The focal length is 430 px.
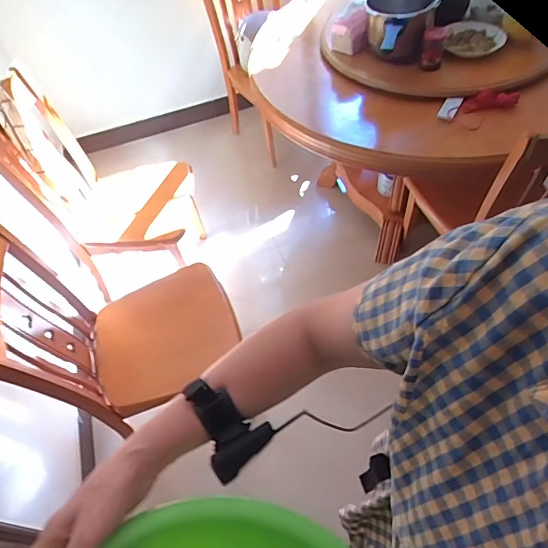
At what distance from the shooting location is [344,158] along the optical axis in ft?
3.729

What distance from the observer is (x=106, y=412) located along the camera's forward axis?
1.088 metres

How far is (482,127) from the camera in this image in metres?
1.072

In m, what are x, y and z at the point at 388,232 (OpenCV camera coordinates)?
(0.427, -0.154, 1.596)

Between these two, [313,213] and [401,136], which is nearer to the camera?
[401,136]

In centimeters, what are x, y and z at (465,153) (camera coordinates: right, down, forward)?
(45.9, -28.8, 102.1)

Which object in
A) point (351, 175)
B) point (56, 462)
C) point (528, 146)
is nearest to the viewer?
point (528, 146)

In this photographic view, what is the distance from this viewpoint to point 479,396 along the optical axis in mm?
271

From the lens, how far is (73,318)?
1.176 metres

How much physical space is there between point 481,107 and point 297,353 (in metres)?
0.983

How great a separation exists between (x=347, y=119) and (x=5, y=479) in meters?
1.269

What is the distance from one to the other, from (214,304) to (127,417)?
0.382 metres

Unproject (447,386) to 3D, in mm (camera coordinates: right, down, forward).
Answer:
(116, 75, 285)

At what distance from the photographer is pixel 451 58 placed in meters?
1.159

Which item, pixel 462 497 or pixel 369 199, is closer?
pixel 462 497

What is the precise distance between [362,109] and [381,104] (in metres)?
0.063

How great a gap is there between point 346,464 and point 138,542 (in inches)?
28.42

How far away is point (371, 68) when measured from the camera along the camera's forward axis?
3.758ft

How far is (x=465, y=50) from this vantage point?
3.907ft

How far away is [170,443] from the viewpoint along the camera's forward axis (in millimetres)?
411

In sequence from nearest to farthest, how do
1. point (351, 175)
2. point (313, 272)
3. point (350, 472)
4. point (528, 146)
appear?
point (528, 146) < point (350, 472) < point (351, 175) < point (313, 272)

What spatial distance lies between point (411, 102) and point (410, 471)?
1034mm
